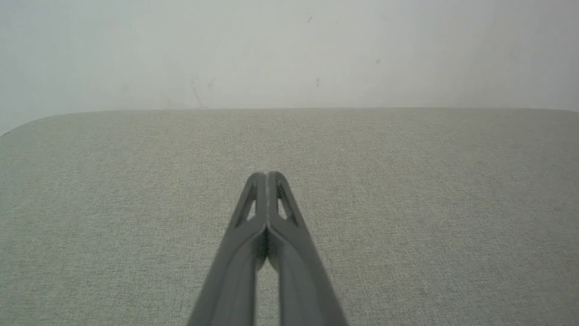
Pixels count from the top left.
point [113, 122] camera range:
43.1 cm.
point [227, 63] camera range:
59.2 cm.
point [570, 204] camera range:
31.3 cm.
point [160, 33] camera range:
54.1 cm.
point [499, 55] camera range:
65.0 cm.
